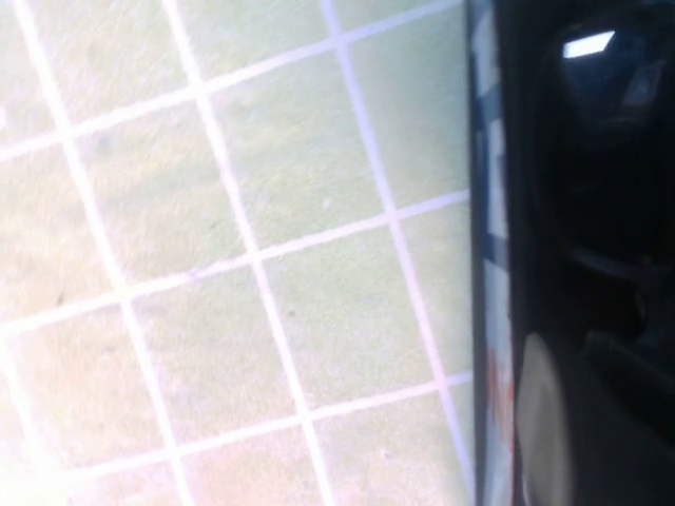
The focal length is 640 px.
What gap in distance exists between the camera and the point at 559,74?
157 mm

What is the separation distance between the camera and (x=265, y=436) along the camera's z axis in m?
0.183

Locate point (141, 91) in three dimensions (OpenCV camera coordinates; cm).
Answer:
(-5.3, -4.8, 17.5)

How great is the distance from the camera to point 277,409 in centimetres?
18.2

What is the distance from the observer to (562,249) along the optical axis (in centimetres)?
15.9

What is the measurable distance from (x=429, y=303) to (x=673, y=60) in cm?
8.3

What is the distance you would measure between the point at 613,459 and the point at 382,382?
0.349 feet

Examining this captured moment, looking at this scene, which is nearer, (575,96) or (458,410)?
(575,96)

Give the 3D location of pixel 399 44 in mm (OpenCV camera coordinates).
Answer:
(17, -58, 168)

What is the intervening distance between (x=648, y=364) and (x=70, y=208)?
149 millimetres

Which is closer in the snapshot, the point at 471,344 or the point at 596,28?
the point at 596,28

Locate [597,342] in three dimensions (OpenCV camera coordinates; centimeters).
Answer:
(4.7, 1.4, 11.6)

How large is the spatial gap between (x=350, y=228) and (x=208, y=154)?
0.044 meters

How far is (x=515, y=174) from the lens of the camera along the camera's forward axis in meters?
0.160

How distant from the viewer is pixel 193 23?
17.2 centimetres

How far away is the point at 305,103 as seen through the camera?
172mm

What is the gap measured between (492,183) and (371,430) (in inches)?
2.97

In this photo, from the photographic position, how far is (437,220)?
0.172 m

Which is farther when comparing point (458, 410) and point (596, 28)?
point (458, 410)

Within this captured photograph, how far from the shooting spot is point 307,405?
18.1 centimetres

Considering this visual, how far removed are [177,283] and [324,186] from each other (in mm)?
49
